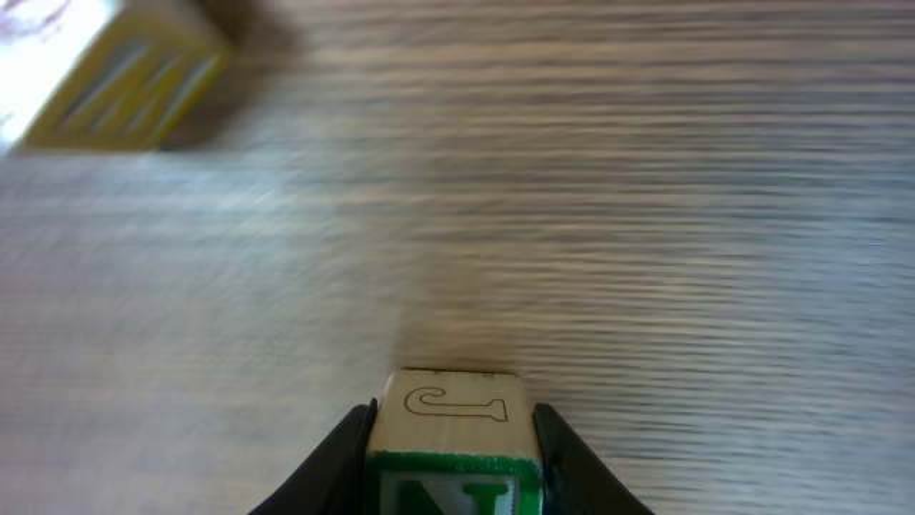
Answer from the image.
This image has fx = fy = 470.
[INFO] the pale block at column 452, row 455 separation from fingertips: 2.1 centimetres.
